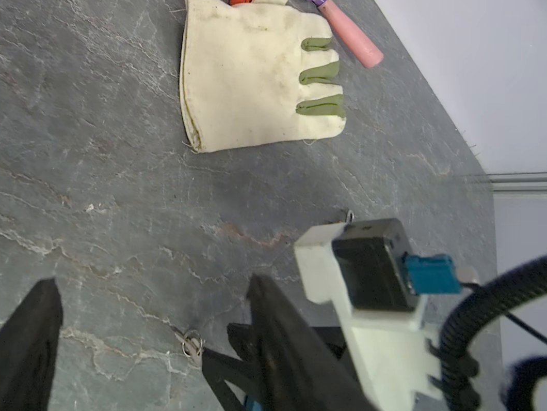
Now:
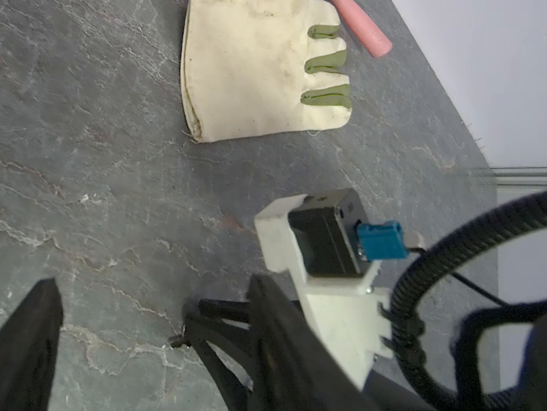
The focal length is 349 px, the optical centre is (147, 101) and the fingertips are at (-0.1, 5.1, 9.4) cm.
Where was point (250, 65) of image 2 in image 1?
[246, 77]
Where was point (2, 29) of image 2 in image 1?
[11, 48]
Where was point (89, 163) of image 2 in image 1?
[94, 173]
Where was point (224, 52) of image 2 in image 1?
[221, 66]
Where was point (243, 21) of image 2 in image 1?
[238, 36]
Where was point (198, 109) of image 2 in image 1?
[197, 121]
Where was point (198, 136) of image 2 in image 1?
[197, 147]
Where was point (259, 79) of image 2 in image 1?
[255, 91]
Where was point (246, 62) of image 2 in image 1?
[242, 75]
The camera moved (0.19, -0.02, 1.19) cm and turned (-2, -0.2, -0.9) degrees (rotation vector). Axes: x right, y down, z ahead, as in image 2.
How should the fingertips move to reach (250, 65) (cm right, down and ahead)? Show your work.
Same point in image 1: (246, 77)
Lens distortion: small
With the camera's turn undone = (246, 77) rotated by (2, 0.2, 0.9) degrees = (248, 66)
Parallax in x = 248 - 250 = -2 px, too small to triangulate
Depth by eye ~ 32.5 cm
Right of the camera ~ 9.5 cm
Down from the camera ~ -3.1 cm
Offset = (right, down, depth) - fingertips = (9.5, -3.1, 32.5) - (-0.1, 5.1, 9.4) = (9.6, -8.2, 23.1) cm
Would closing now pinch that exact spot? no
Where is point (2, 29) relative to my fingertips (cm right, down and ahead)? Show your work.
Same point in image 1: (11, 48)
Lens distortion: small
With the camera's turn undone = (11, 48) rotated by (2, 0.2, 0.9) degrees = (13, 33)
Parallax in x = 13 - 2 = 11 px
Pixels from centre = 13 - 147 = -134 px
Depth = (focal length * move right - pixels from centre * move ahead) / parallax = (349 * 0.19 - (-134) * 1.19) / 11 = (66.31 - (-159.46)) / 11 = 225.77 / 11 = 20.5 cm
Right of the camera ~ -8.6 cm
Down from the camera ~ -3.9 cm
Offset = (right, down, depth) - fingertips = (-8.6, -3.9, 20.5) - (-0.1, 5.1, 9.4) = (-8.5, -9.0, 11.1) cm
Would closing now pinch that exact spot? no
